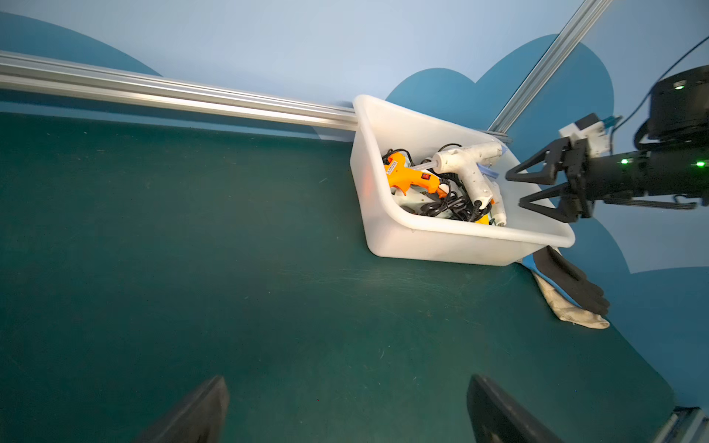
Question: From the wrist camera, does the yellow glue gun show up left or right of the gripper?
Answer: right

Question: Is the yellow glue gun beyond where the jaws end up after a 20 cm advance along their pointing direction? Yes or no?
Answer: yes

